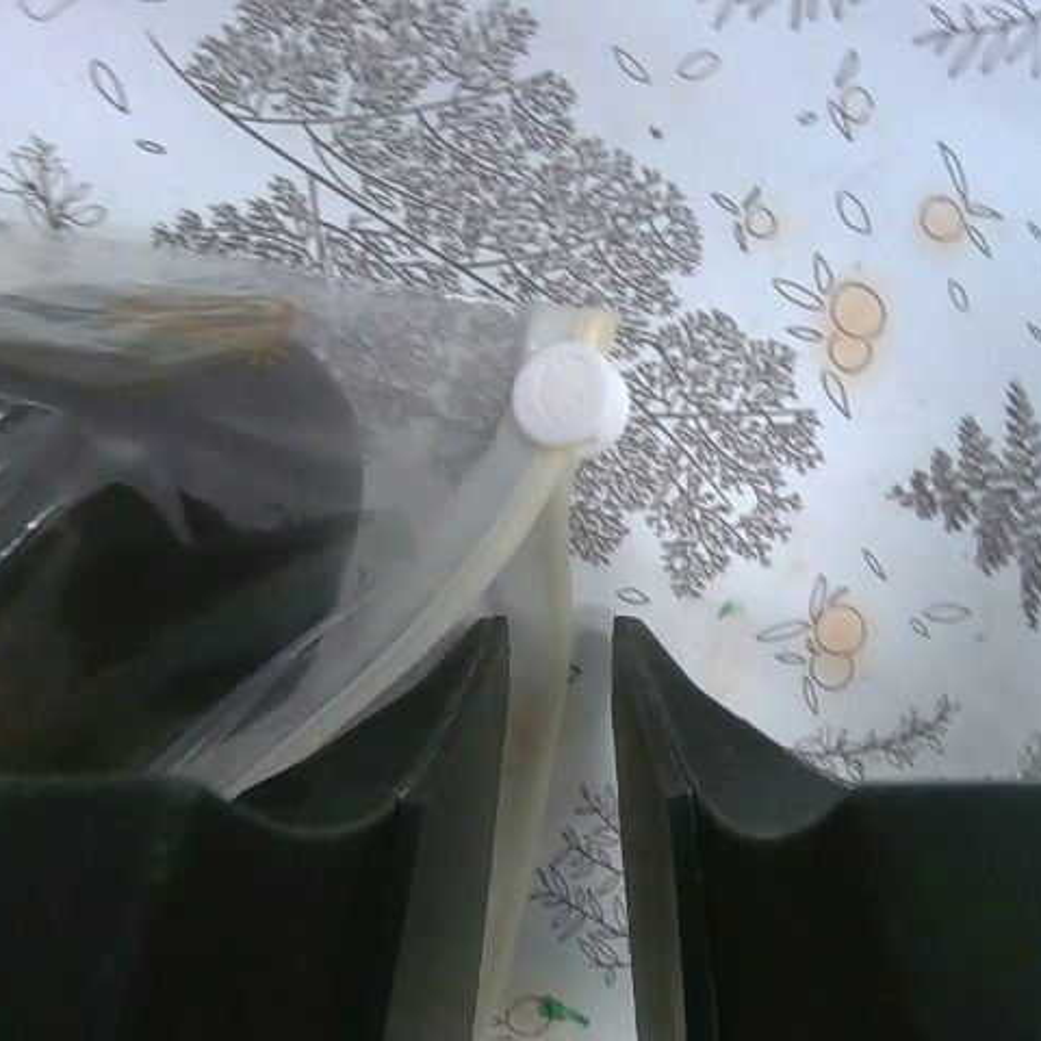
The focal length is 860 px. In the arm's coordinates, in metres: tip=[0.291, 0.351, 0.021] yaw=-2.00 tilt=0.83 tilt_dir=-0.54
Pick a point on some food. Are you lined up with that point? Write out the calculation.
Food: at (120, 476)
Where the gripper would land if lowered straight down: (556, 634)
Gap right in the picture ≈ -0.073 m
Gap up in the picture ≈ 0.028 m
Picture right, in the arm's axes = (cos(yaw), sin(yaw)) = (cos(-2.00), sin(-2.00)) = (-0.416, -0.909)
Picture up, in the arm's axes = (-sin(yaw), cos(yaw)) = (0.909, -0.416)
Move = gap right × picture right + gap up × picture up = -0.073 × (-0.416, -0.909) + 0.028 × (0.909, -0.416) = (0.056, 0.055) m
New position = tip + move = (0.291, 0.351) + (0.056, 0.055) = (0.347, 0.406) m
Distance to move = √(0.056² + 0.055²) = 0.078 m
Lined up (within 0.02 m)? 0.078 ≥ 0.02, so no
